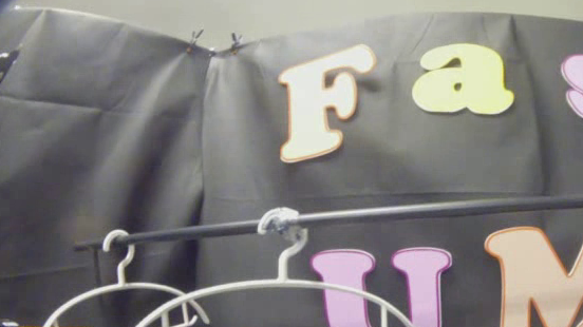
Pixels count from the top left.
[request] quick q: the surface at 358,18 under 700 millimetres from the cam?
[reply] No
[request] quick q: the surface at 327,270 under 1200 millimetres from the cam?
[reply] Yes
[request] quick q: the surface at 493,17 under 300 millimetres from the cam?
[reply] No
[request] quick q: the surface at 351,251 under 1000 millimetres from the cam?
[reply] Yes
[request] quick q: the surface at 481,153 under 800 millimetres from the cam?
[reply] Yes
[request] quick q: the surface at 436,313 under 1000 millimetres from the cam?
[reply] Yes
